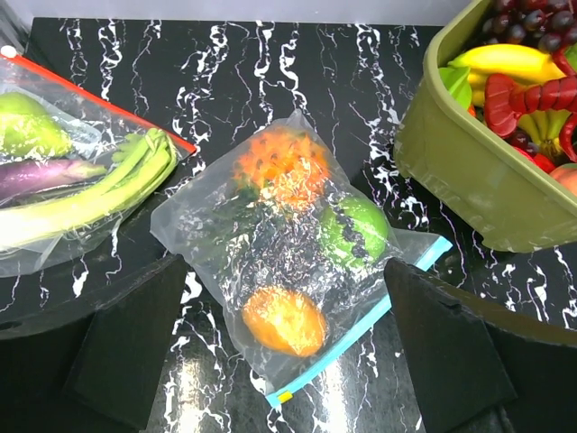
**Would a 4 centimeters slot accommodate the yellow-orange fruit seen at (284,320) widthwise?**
no

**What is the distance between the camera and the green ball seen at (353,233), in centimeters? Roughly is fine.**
37 centimeters

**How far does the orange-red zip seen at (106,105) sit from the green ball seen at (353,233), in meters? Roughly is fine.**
0.36 meters

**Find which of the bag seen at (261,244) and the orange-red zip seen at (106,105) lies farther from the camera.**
the orange-red zip

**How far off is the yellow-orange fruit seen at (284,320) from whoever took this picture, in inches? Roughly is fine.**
14 inches

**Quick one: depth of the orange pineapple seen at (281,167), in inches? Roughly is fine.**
14 inches

